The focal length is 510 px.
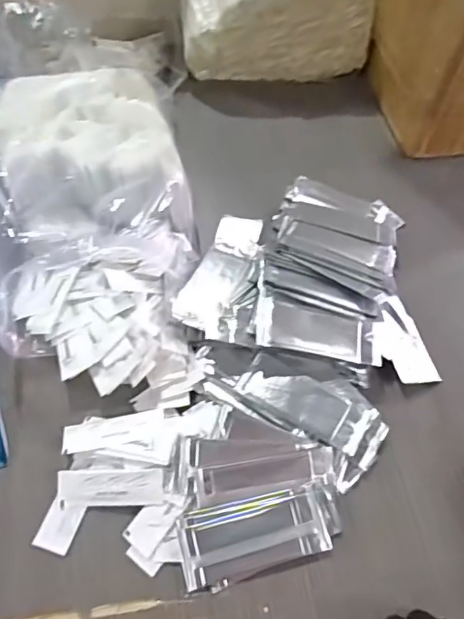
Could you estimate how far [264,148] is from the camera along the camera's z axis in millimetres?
717

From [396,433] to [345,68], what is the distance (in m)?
0.546

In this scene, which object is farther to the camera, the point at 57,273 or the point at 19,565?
the point at 57,273

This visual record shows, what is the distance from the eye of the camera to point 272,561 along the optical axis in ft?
1.407

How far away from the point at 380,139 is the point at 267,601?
575 millimetres

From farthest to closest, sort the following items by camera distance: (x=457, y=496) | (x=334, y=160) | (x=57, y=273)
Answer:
(x=334, y=160)
(x=57, y=273)
(x=457, y=496)

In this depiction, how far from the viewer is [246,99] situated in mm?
769

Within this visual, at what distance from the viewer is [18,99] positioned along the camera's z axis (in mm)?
588

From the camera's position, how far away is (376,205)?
642 mm

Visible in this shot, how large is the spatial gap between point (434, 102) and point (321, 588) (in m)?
0.551

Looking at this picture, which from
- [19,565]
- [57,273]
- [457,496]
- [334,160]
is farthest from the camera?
[334,160]

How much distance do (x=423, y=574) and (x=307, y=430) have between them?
5.92 inches

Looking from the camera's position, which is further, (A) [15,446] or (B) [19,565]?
(A) [15,446]

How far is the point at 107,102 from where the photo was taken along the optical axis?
0.593m

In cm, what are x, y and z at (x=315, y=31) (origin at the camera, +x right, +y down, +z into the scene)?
(11.8, -39.3, 72.2)

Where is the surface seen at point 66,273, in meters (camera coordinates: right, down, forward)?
(-0.178, -0.039, 0.553)

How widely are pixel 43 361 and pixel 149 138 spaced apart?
262mm

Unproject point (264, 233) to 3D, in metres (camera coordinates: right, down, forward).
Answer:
(0.037, -0.085, 0.578)

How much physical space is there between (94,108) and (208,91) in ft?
0.764

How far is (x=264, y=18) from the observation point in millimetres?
697

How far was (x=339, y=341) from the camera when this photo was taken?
500mm

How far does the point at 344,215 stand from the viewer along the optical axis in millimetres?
618

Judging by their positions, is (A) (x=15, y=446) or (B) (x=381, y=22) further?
(B) (x=381, y=22)
